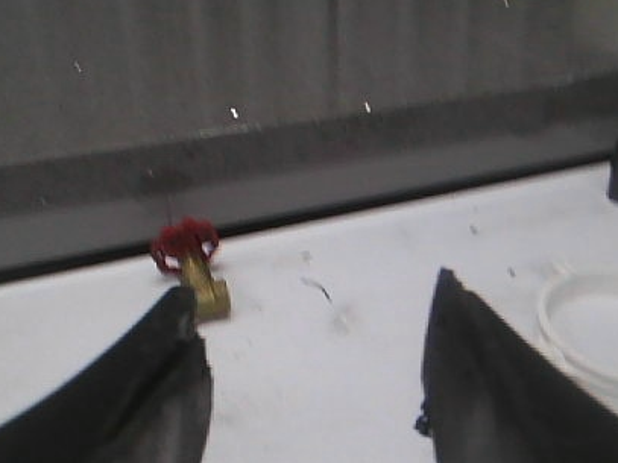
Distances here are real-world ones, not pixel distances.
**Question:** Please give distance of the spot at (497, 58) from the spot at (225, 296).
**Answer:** Around 0.377 m.

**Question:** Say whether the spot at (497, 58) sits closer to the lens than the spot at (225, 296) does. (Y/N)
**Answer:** N

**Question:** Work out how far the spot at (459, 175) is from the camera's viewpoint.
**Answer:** Approximately 0.692 m.

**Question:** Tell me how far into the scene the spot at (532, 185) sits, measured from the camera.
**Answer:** Its depth is about 0.697 m.

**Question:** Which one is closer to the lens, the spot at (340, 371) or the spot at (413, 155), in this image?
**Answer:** The spot at (340, 371), I think.

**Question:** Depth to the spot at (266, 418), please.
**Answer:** I'd estimate 0.450 m.

